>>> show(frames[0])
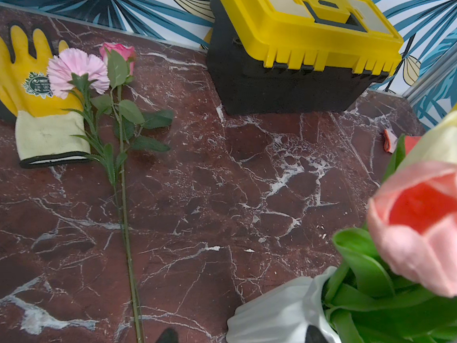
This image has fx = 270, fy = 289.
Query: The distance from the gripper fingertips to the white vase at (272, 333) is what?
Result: Approximately 16.2cm.
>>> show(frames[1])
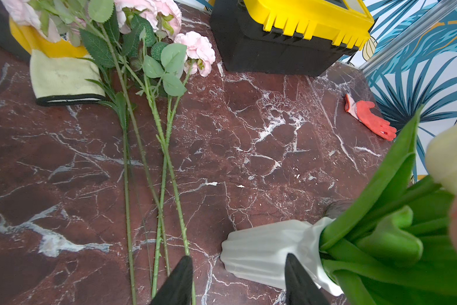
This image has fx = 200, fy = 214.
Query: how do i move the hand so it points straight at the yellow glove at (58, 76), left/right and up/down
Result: Left by 24.2cm, up by 5.3cm.
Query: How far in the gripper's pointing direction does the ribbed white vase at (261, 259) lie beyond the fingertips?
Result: Approximately 7.5cm.
